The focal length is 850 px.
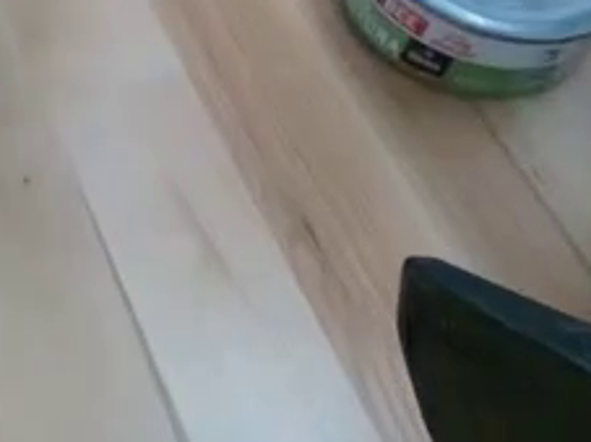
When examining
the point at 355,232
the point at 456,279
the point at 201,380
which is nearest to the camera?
the point at 456,279

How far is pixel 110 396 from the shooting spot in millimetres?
207

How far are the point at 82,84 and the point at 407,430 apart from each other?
0.423 ft

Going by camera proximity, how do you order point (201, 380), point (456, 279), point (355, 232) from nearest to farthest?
1. point (456, 279)
2. point (201, 380)
3. point (355, 232)

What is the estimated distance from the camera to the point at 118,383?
209mm

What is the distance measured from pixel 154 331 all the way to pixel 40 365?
0.099ft

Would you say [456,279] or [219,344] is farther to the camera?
[219,344]

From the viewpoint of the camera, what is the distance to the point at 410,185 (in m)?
0.252

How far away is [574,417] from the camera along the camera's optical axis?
0.080 metres

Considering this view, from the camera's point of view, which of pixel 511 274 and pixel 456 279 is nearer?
pixel 456 279

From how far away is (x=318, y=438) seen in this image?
215 millimetres

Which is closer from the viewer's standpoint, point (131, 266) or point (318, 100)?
point (131, 266)

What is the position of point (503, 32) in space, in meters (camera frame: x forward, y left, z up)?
(0.242, -0.055, 0.052)

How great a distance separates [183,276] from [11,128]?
0.216 ft

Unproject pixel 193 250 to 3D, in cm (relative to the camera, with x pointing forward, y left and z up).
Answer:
(22.9, 2.8, -0.8)

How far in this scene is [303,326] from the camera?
226 millimetres

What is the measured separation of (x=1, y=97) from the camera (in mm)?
235

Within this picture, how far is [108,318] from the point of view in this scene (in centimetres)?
21.5

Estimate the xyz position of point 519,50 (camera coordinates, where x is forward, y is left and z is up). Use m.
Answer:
(0.248, -0.060, 0.048)

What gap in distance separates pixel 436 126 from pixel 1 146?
128 millimetres

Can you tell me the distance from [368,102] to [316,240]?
0.050m

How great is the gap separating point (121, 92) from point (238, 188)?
0.046m

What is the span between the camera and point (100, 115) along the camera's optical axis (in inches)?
9.45
